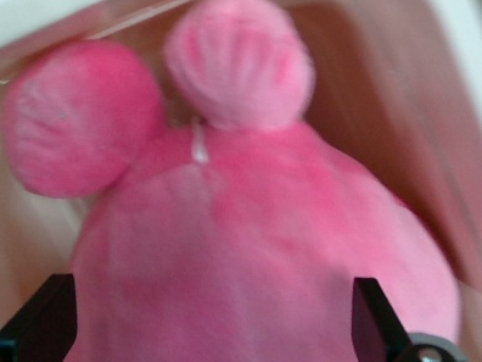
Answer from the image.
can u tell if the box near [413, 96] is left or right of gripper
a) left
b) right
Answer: b)
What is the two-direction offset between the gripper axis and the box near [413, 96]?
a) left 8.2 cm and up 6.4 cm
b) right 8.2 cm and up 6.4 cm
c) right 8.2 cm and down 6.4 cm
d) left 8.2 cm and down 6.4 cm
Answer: b)
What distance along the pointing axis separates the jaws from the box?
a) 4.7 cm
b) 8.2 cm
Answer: a)
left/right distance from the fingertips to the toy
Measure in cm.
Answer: right 0.4 cm
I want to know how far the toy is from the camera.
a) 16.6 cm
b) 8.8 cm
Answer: a)
